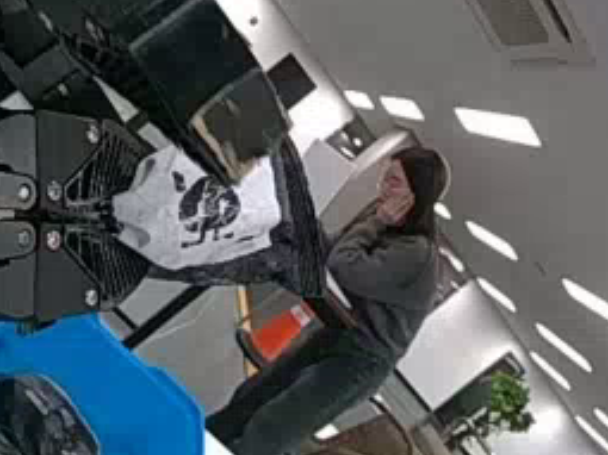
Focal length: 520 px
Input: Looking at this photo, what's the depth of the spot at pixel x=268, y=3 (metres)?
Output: 6.62 m
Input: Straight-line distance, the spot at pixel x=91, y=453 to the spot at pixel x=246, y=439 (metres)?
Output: 1.33 m
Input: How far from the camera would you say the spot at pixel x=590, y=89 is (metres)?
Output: 2.95 m
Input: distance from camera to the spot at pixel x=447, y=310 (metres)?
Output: 7.56 m
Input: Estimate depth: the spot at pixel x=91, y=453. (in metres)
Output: 0.41 m
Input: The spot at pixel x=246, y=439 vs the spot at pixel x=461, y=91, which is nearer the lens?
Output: The spot at pixel x=246, y=439
